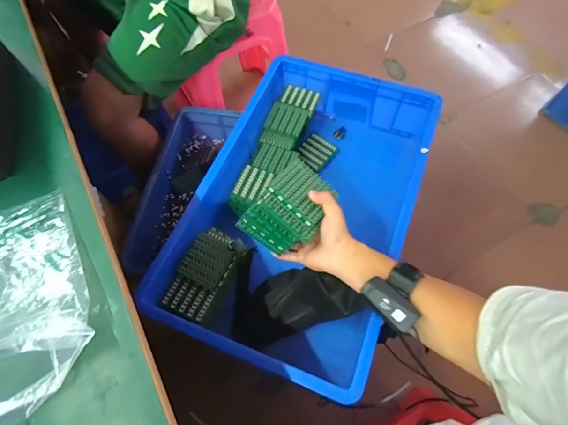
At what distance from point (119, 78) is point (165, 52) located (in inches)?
4.74

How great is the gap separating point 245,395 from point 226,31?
36.61 inches

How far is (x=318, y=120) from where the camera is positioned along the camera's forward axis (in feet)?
3.106

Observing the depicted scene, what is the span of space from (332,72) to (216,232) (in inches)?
18.28

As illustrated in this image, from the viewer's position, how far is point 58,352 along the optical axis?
0.978 feet

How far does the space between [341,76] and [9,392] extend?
794mm

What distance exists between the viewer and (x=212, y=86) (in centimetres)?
105.1

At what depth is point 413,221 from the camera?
57.11 inches

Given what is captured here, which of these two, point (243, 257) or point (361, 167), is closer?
point (243, 257)

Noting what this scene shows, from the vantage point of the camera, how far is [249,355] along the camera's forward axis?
54.2 cm

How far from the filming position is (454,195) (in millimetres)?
1384

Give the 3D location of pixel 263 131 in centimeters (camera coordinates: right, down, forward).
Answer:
(-4.9, -18.9, 82.2)

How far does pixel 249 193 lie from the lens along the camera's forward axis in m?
0.743

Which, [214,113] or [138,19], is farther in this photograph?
[214,113]

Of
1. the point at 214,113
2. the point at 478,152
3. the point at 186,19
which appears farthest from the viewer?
the point at 478,152

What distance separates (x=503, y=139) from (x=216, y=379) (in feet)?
4.230

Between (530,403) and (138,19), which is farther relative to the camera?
(138,19)

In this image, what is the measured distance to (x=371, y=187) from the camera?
0.867 meters

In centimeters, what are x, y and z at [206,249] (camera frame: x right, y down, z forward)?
(-14.3, 6.8, 65.1)

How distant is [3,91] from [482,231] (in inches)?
58.11

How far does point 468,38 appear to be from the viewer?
1514mm

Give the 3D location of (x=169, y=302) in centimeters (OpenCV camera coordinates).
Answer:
(-21.0, 16.6, 64.4)

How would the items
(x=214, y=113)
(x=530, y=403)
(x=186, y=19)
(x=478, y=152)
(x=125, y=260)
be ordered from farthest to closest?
(x=478, y=152)
(x=214, y=113)
(x=186, y=19)
(x=125, y=260)
(x=530, y=403)
